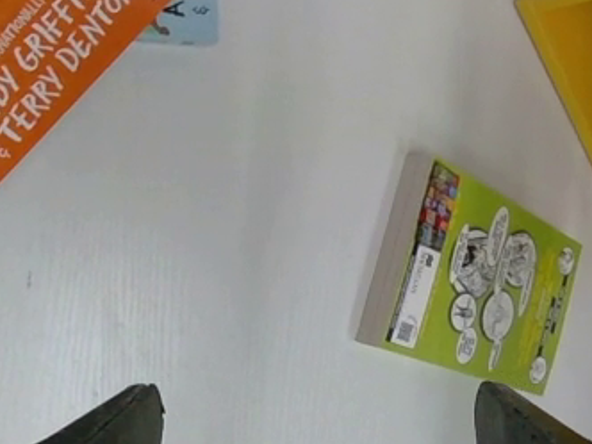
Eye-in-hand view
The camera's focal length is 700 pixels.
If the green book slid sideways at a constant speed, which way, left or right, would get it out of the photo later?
left
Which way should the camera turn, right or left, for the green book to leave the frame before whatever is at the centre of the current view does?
left
